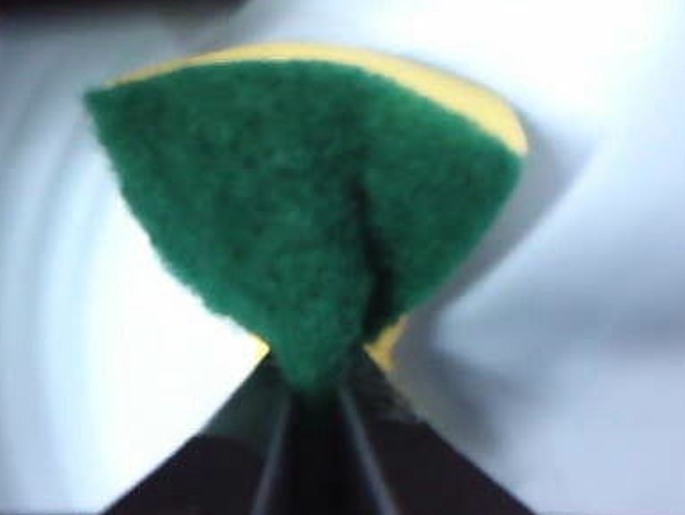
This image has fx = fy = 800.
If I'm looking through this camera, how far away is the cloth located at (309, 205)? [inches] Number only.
5.0

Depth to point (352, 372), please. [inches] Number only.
4.7

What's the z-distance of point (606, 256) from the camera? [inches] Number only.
7.8

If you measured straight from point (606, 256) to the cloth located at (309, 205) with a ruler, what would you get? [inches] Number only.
3.9

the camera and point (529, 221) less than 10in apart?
Yes.

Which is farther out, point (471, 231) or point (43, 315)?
point (43, 315)

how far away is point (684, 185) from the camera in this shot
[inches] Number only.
7.6

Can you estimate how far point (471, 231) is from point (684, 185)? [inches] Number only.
2.9

